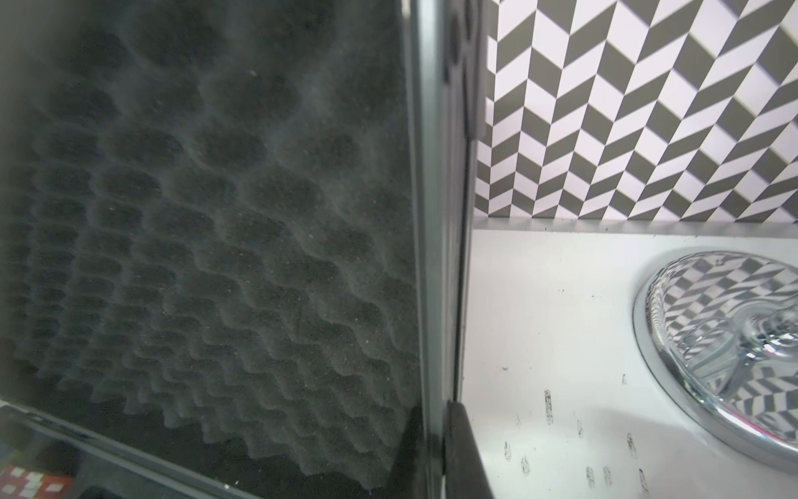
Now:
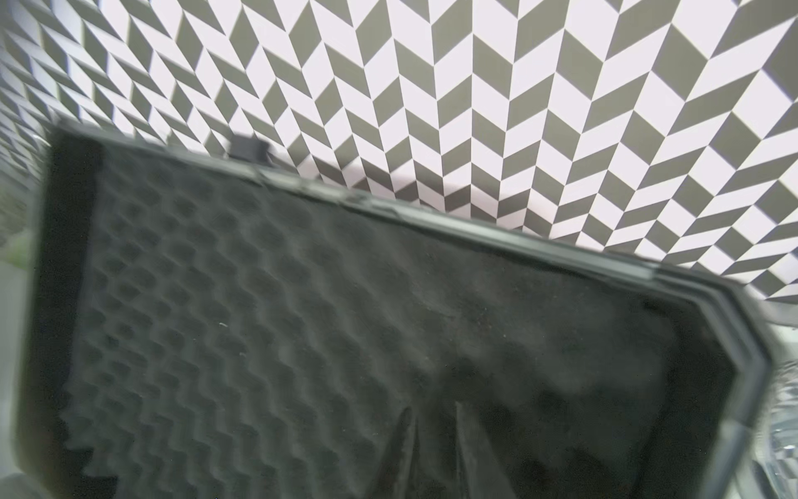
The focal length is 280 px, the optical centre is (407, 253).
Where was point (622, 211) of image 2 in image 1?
[547, 151]
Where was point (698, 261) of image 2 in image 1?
[619, 194]
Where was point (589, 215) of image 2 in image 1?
[521, 158]
